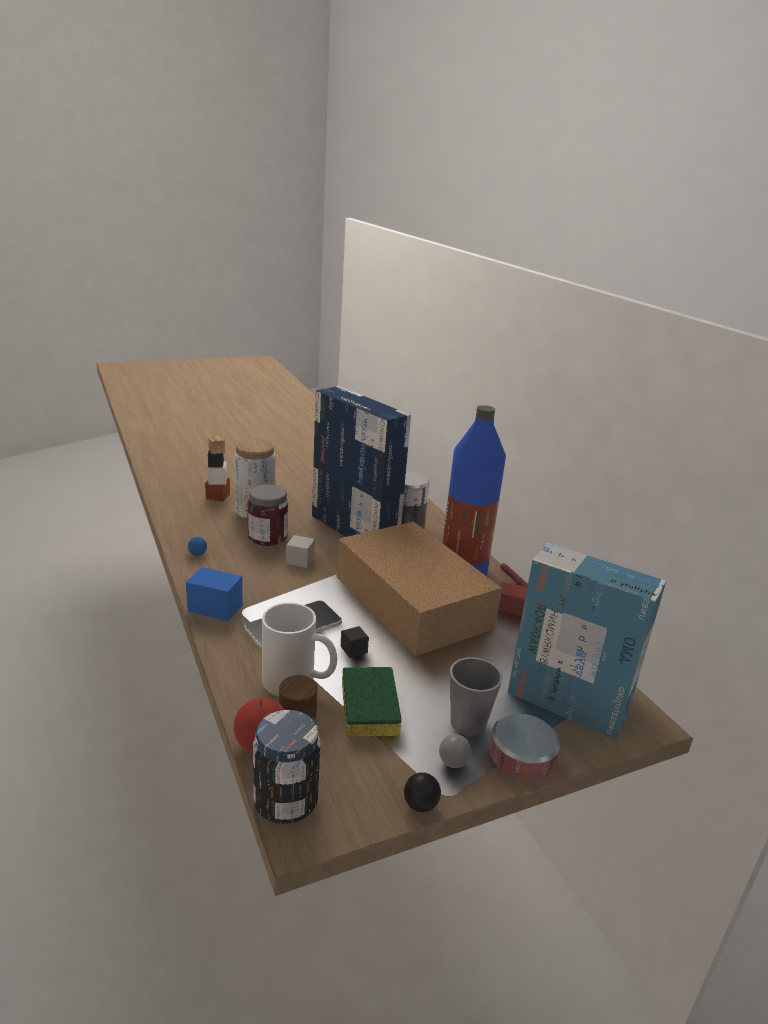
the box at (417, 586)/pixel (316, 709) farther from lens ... the box at (417, 586)
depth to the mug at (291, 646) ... 37.5 inches
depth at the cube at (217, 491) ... 59.0 inches
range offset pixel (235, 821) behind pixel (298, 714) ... 41.2 inches
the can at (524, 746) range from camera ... 35.0 inches
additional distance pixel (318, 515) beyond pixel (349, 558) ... 9.5 inches
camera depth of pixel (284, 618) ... 39.9 inches
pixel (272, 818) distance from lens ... 31.4 inches
